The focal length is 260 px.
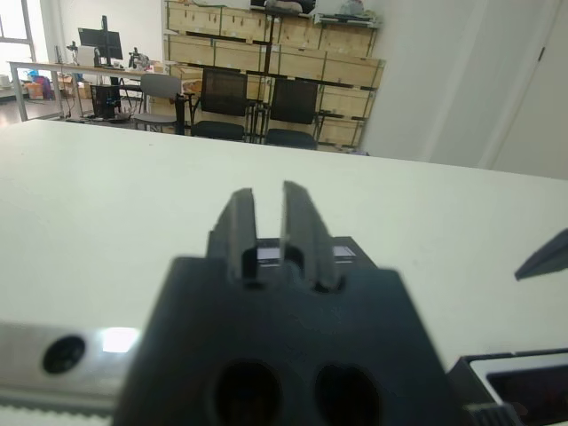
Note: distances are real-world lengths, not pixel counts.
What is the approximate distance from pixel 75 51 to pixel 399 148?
3.291 metres

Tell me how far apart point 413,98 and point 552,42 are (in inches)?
37.97

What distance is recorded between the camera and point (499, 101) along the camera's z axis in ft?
6.630

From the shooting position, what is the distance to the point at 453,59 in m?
2.016

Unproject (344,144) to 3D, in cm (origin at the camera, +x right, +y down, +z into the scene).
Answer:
(76.5, -70.3, 262.3)

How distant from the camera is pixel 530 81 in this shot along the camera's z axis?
1918mm

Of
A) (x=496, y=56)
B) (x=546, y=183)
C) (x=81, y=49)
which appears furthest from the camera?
(x=81, y=49)

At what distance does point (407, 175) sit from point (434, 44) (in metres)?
2.188

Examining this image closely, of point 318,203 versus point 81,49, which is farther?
point 81,49

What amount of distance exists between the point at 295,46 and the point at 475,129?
166.9 centimetres

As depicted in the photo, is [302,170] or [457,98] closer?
[302,170]

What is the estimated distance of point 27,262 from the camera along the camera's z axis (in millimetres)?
212

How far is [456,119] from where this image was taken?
213.6 centimetres

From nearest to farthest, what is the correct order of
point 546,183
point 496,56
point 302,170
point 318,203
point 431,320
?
point 431,320 → point 318,203 → point 302,170 → point 546,183 → point 496,56

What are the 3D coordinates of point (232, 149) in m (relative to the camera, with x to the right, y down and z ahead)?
(-0.078, -0.139, 0.561)

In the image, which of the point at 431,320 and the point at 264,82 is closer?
the point at 431,320

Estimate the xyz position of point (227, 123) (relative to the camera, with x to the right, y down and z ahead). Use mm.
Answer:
(-369, -820, 2368)

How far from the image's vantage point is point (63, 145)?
45.7 centimetres

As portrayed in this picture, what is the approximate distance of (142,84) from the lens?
2053mm

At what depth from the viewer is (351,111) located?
2.492 m

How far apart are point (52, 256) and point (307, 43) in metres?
2.675

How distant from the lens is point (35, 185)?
1.064 feet

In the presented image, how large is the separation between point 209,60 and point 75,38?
1.681 m
